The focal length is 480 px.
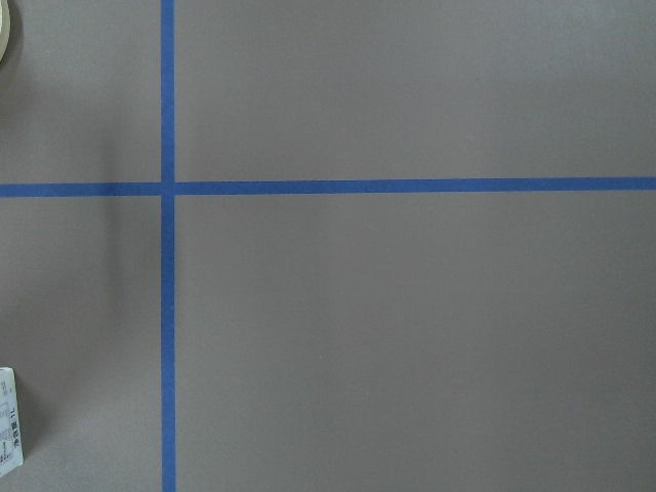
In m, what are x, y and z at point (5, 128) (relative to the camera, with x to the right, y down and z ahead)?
(-0.243, -0.090, 0.356)

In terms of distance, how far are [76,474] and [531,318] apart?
1.169ft

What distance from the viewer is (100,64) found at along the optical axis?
35.9 centimetres

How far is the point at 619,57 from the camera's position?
36.8 cm

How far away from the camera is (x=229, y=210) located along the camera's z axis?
357 millimetres

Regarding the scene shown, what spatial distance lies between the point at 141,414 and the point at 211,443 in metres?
0.055

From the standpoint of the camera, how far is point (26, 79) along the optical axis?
1.174ft

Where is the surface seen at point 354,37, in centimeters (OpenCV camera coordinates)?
(2.0, -16.1, 36.4)

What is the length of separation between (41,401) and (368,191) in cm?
28.7

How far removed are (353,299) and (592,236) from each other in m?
0.189

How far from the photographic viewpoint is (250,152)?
0.359 meters

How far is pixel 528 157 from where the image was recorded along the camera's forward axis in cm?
36.3

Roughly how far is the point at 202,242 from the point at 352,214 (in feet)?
0.374

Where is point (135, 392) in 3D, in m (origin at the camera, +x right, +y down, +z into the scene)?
(-0.142, 0.106, 0.351)

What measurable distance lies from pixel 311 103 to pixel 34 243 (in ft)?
0.760

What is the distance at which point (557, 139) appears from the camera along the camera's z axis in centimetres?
36.4

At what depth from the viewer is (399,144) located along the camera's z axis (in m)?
0.362

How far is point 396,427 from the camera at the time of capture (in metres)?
0.354
